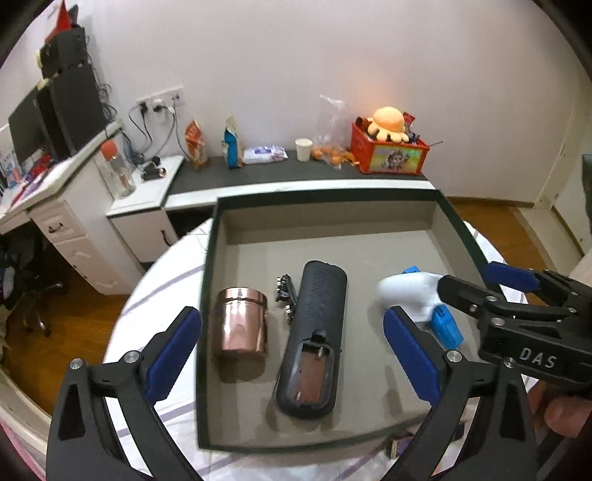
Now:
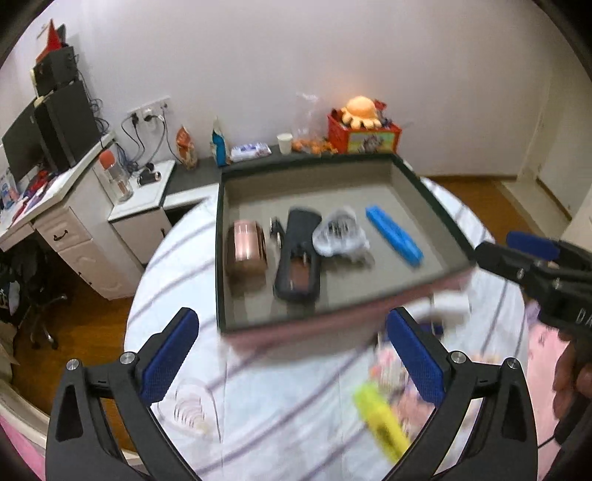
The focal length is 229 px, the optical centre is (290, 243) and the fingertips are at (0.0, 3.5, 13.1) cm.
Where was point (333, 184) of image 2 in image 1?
[359, 225]
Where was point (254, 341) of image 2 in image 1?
[247, 453]
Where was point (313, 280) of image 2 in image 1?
[329, 388]
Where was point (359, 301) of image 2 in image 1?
[382, 425]
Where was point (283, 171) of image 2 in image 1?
[298, 204]
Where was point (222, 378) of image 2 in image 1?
[206, 468]
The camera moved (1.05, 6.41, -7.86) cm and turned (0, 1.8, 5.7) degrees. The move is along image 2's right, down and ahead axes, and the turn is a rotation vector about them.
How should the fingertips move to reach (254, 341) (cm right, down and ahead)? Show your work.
In image 1: (247, 453)
Lens distortion: too large to triangulate
Estimated depth ~ 19.5 cm
Right of the camera ~ -3.3 cm
Down from the camera ~ 9.0 cm
From the fingertips = (right, down, depth) - fingertips = (-3.3, 9.0, 19.5) - (0.0, 3.5, 13.1) = (-3.3, 5.5, 6.4) cm
Would closing now pinch that exact spot? no
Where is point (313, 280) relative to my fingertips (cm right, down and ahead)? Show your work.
In image 1: (329, 388)
Lens distortion: too large to triangulate
Estimated depth ~ 21.8 cm
Right of the camera = (x - centre x) * depth / focal length = (313 - 290) * 21.8 / 229 = 2.2 cm
Down from the camera = (y - centre y) * depth / focal length = (280 - 243) * 21.8 / 229 = 3.5 cm
From the fingertips = (right, down, depth) - fingertips = (2.2, 3.5, 21.8) - (0.0, 3.5, 13.1) = (2.2, 0.0, 8.7) cm
Would closing now pinch that exact spot? no
